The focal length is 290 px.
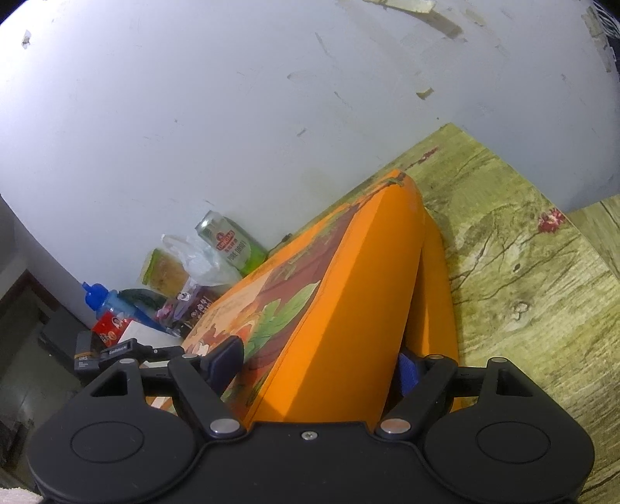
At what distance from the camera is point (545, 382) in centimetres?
11.7

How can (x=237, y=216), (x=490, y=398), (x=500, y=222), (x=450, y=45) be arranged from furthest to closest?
(x=237, y=216)
(x=450, y=45)
(x=500, y=222)
(x=490, y=398)

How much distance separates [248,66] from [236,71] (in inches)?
0.93

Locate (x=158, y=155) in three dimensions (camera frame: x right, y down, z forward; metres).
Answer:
(-0.338, -0.258, 0.539)

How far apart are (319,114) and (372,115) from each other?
0.305ft

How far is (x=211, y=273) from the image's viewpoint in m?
0.601

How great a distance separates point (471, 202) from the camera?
26.6cm

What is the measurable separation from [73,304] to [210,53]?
2.509m

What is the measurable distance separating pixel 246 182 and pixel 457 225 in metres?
0.434

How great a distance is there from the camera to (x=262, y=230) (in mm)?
636

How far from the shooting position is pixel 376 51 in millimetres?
370

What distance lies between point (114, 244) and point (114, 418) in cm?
87.5

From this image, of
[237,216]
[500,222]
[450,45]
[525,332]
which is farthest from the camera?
[237,216]

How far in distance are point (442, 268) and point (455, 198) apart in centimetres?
11.8

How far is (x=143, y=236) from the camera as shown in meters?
0.691

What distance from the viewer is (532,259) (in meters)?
0.172

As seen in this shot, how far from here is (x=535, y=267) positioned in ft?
0.547

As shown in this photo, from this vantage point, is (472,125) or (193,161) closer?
(472,125)

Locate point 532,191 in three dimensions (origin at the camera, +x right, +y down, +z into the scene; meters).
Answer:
(0.205, -0.076, 0.204)

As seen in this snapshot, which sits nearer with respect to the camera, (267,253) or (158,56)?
(158,56)

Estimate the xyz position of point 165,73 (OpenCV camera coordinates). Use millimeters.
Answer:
(-288, -393, 417)

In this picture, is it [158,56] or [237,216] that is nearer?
[158,56]

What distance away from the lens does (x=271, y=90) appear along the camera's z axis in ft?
1.441
